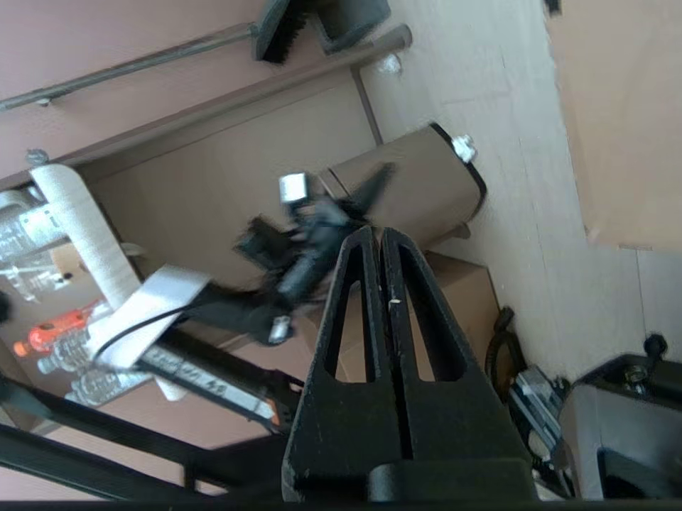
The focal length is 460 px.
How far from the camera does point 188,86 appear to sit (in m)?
1.150

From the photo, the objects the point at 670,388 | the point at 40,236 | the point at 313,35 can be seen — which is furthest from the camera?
the point at 313,35

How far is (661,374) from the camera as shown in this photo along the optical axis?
483 millimetres

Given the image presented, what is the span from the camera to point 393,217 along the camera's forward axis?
0.971 metres

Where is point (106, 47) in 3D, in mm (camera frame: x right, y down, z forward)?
(-554, -493, 1075)

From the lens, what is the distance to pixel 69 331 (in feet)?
3.364

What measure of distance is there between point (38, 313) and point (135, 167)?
0.411 m

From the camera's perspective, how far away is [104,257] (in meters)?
0.822

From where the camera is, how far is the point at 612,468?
534 millimetres

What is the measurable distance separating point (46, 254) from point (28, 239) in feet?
0.138

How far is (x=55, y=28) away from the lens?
3.390ft

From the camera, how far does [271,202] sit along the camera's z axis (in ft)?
4.275

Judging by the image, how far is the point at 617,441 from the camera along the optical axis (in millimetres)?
511

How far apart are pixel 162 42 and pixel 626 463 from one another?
1228mm

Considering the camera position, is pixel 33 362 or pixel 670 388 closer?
pixel 670 388

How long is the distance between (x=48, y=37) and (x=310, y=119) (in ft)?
2.107

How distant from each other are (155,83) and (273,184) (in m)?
0.389

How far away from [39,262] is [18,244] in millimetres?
50

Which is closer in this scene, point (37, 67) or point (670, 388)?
point (670, 388)

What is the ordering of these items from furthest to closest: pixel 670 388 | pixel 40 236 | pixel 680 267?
pixel 40 236, pixel 680 267, pixel 670 388

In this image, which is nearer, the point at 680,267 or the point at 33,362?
the point at 680,267

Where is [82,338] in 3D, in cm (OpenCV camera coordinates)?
(-59.4, 19.0, 104.1)

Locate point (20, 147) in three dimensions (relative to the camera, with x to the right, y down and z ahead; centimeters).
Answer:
(-74.3, -25.1, 105.1)
